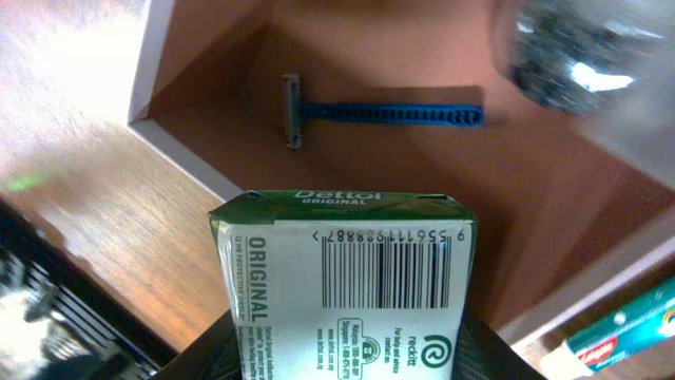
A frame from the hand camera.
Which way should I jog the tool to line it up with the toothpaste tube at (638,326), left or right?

The toothpaste tube at (638,326) lies to the gripper's right.

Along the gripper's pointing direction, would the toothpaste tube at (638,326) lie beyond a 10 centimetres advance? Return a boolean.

false

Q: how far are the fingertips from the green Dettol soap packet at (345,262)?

Measured at the fingertips, my distance to the green Dettol soap packet at (345,262) is 1.4 inches.

